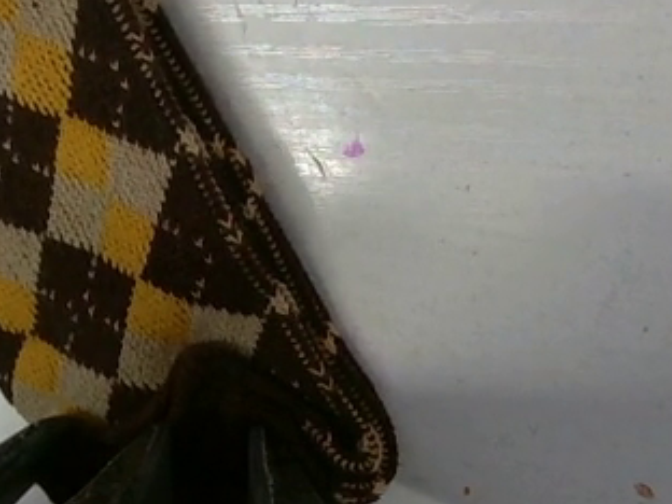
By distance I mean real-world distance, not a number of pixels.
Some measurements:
The estimated distance from pixel [87, 162] to pixel [369, 154] is 0.048 m.
In this image, the depth of pixel [160, 455] is roughly 0.133 m.
Measured from the camera, pixel [470, 283] is 0.130 m away.
